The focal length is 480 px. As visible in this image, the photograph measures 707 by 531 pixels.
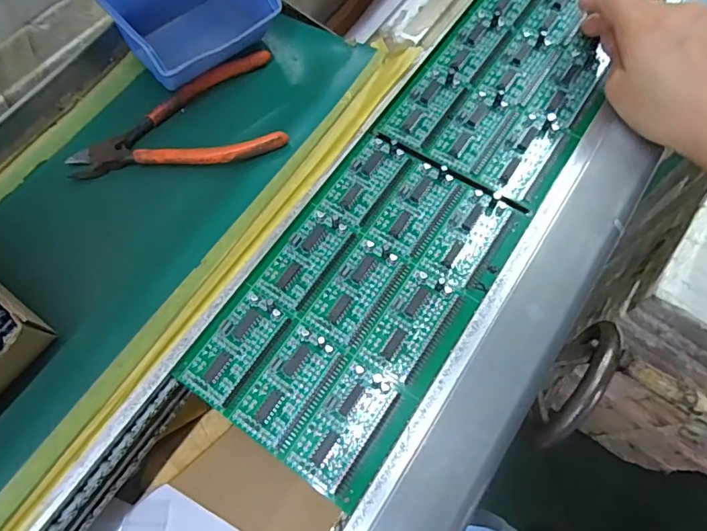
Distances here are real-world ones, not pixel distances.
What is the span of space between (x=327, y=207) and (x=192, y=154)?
9.9 cm

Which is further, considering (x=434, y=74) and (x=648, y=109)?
(x=434, y=74)

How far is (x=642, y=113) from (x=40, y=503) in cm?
40.6

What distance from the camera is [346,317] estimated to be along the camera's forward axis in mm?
289

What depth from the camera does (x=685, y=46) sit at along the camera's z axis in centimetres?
28.9

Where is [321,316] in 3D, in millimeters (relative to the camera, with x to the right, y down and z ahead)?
(-20, 31, 289)

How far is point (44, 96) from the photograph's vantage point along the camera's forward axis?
32.8cm

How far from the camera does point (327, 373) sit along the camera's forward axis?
0.28 metres

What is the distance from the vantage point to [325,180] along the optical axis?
0.33 metres

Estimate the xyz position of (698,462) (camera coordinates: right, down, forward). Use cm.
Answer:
(53.8, 30.8, 80.0)

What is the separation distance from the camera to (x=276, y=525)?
32.7 centimetres

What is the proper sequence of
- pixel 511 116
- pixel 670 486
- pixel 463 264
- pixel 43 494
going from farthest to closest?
pixel 670 486, pixel 511 116, pixel 463 264, pixel 43 494

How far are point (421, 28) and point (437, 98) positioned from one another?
0.06 m

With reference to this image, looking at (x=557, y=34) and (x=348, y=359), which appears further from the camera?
(x=557, y=34)

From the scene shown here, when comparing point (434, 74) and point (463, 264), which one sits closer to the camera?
point (463, 264)

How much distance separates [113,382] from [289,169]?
6.60 inches

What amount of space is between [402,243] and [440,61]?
0.520ft

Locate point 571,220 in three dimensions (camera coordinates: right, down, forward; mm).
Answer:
(132, -27, 304)

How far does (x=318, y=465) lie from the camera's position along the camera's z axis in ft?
0.83

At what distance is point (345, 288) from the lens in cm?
29.6

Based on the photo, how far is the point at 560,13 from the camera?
0.39m

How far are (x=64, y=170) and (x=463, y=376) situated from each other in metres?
0.30

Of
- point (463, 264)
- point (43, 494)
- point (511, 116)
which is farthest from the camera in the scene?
point (511, 116)
